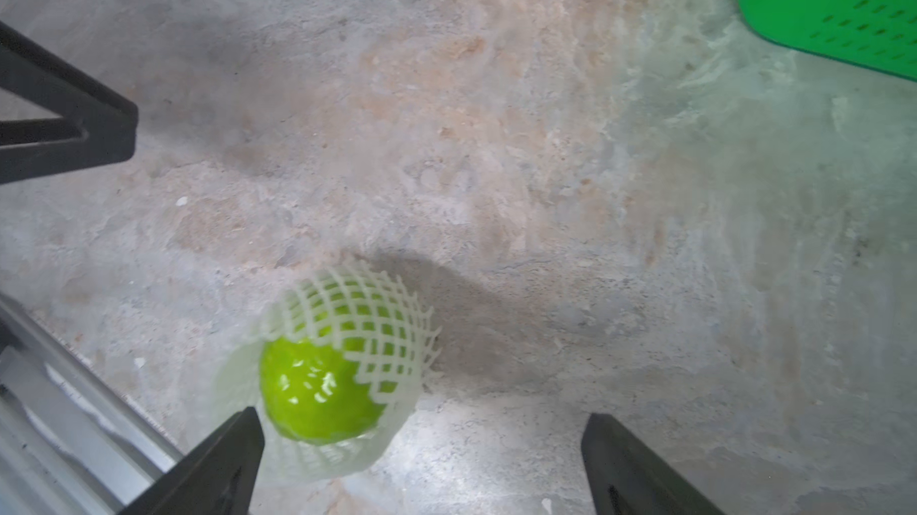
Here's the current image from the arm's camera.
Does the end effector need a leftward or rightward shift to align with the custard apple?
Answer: Left
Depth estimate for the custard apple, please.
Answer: 14.0 centimeters
